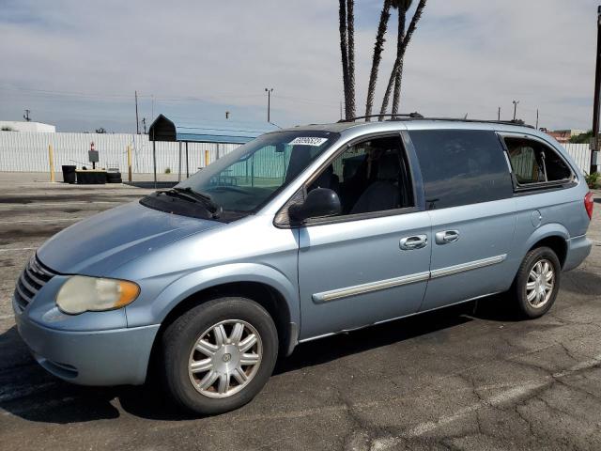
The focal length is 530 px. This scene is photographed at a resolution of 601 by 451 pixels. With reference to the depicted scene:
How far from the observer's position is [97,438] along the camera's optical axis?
114 inches

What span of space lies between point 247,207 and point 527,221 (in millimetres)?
2540

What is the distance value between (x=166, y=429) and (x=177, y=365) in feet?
1.25

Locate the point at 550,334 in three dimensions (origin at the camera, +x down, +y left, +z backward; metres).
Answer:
(0.94, -2.18, -4.61)

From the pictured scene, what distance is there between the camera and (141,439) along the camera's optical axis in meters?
2.88

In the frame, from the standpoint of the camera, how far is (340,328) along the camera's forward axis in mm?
3631

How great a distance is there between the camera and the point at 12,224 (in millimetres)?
10469

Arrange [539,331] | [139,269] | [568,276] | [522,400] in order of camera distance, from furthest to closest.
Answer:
1. [568,276]
2. [539,331]
3. [522,400]
4. [139,269]

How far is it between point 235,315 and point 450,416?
1.42m

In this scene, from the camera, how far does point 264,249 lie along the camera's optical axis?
316 cm

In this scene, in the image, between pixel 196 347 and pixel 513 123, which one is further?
pixel 513 123

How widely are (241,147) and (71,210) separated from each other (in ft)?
32.0

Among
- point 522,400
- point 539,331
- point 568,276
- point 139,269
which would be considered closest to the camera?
point 139,269

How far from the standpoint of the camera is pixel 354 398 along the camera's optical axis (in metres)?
3.38

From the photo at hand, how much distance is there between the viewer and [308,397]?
3.39 meters

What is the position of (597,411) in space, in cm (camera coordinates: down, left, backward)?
(114, -182, -325)

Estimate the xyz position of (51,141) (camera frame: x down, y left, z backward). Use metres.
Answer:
(-5.16, 15.29, -32.53)

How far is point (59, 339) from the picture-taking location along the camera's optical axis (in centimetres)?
278

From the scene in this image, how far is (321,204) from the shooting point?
321 cm

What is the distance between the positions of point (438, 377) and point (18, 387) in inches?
111

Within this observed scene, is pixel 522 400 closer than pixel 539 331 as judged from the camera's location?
Yes

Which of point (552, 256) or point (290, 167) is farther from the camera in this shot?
point (552, 256)

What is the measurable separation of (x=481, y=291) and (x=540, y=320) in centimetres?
98
